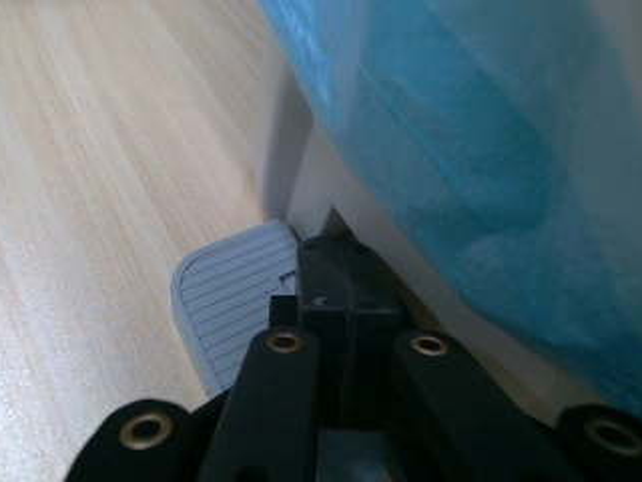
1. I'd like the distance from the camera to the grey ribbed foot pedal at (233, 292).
about 0.107 m
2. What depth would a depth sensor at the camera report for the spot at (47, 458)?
about 0.087 m
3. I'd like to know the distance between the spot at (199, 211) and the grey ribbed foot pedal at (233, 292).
about 0.034 m
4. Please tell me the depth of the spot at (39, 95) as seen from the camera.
about 0.137 m
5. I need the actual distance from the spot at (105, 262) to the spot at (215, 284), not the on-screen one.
about 0.033 m
